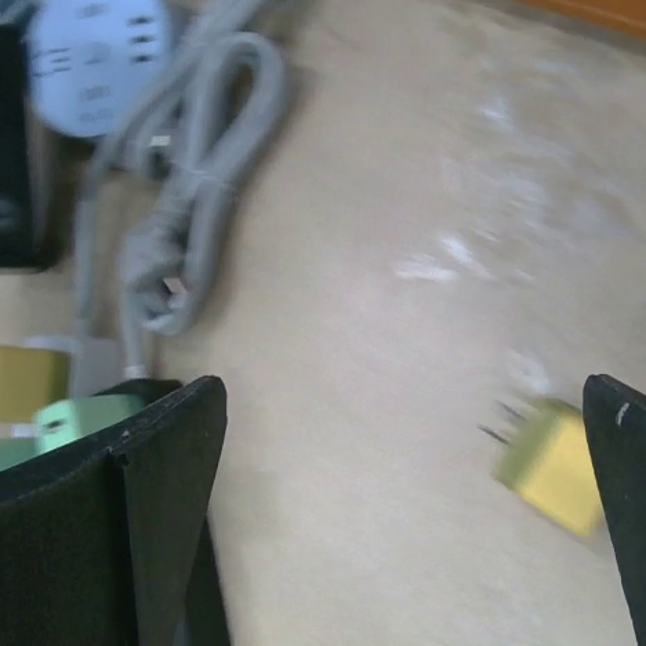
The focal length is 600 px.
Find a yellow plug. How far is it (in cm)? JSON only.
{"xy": [14, 376], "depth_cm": 31.7}
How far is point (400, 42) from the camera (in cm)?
33.2
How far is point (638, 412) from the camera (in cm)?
11.3
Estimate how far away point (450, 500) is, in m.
0.29
